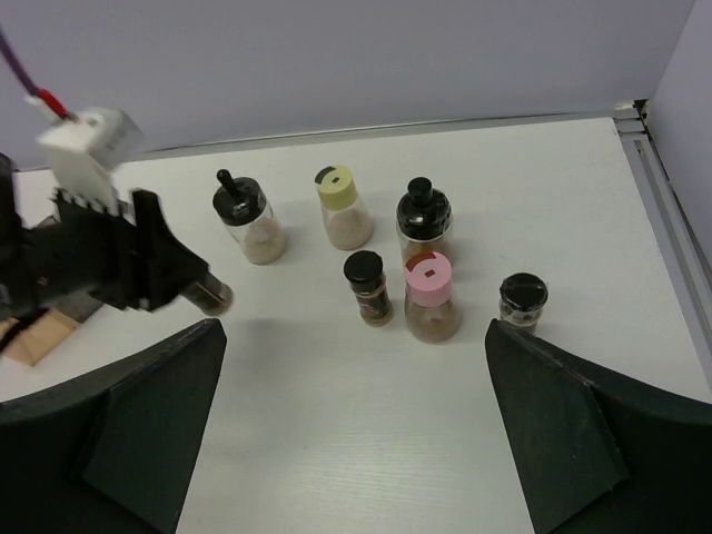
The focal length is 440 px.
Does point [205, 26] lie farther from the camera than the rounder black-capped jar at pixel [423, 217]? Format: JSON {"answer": true}
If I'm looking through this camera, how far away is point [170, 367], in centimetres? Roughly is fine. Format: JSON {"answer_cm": 11}
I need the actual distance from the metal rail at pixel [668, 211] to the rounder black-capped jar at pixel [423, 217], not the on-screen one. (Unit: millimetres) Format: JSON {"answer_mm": 334}
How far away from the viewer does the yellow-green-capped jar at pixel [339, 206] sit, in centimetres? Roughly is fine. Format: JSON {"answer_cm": 53}
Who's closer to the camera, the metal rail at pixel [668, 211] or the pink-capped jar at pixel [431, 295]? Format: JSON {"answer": "pink-capped jar"}
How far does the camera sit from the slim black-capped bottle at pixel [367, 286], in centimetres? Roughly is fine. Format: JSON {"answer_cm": 45}
